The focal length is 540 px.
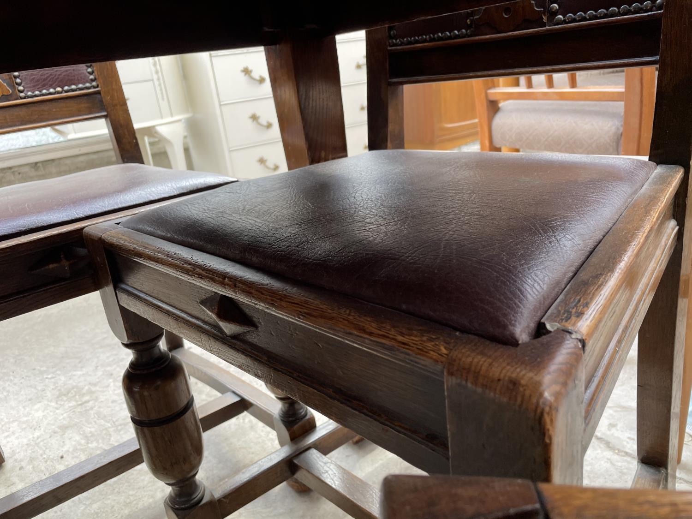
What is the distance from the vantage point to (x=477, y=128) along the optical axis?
394cm

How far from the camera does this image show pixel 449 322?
12.6 inches

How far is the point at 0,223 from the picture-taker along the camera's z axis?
26.4 inches

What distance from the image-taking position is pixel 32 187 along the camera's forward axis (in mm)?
902

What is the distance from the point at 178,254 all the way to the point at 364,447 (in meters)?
0.78

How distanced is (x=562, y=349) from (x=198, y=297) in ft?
1.15

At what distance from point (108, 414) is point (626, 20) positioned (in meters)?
1.34

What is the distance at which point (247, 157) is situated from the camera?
8.43 feet

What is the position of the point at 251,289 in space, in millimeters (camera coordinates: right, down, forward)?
(-74, 24, 423)

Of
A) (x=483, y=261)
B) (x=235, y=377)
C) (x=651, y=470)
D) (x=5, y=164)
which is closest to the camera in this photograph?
(x=483, y=261)

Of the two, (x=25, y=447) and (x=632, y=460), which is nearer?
(x=632, y=460)

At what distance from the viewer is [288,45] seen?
84cm

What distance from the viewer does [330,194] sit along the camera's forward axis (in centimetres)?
59

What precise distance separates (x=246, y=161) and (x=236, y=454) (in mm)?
1657

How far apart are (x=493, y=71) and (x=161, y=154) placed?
8.13 feet

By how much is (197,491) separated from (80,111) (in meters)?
0.75

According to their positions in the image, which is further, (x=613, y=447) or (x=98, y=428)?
(x=98, y=428)

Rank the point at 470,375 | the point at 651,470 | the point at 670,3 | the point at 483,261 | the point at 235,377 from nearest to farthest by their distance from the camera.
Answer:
the point at 470,375 < the point at 483,261 < the point at 670,3 < the point at 651,470 < the point at 235,377

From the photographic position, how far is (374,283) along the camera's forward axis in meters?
0.37

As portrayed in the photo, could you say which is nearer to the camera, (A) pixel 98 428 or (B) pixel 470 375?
(B) pixel 470 375

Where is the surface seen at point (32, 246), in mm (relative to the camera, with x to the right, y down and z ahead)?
(-382, -16, 656)

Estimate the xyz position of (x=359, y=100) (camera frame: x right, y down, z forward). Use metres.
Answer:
(0.07, -0.84, 2.86)

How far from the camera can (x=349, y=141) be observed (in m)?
2.90
